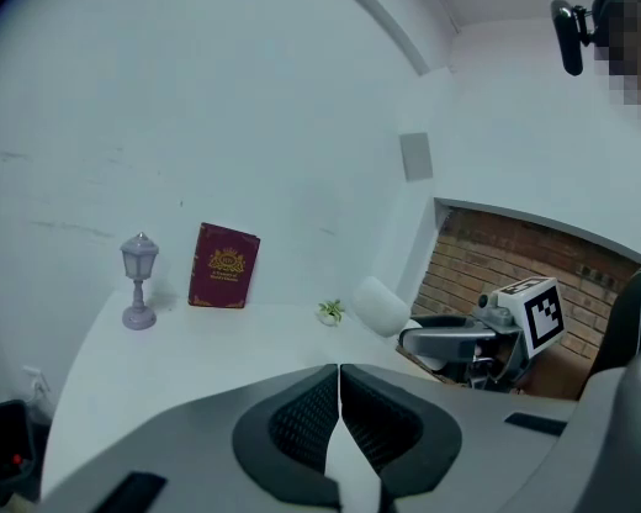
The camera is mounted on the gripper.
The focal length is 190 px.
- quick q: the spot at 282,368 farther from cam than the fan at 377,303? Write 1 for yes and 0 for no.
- 1
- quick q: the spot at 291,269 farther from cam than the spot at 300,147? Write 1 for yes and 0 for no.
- 1
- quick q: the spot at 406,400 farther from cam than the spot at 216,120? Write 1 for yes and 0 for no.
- 0
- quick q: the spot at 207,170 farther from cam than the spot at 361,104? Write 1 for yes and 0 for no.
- 0
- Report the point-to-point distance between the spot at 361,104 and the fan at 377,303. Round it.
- 79 cm
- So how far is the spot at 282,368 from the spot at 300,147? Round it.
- 61 cm
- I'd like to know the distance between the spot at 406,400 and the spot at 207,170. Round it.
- 57 cm
